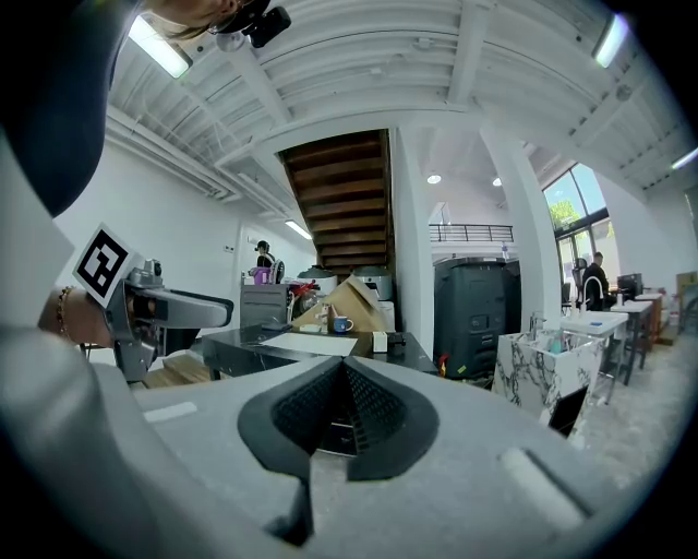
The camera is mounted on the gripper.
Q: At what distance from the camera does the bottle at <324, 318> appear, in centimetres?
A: 95.0cm
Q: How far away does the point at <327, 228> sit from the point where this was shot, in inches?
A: 98.3in
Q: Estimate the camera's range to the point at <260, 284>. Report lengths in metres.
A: 1.289m
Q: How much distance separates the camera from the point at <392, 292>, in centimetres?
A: 201.7cm
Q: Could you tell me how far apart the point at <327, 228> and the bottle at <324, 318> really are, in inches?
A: 72.6in
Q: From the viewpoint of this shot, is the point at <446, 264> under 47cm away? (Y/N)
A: N
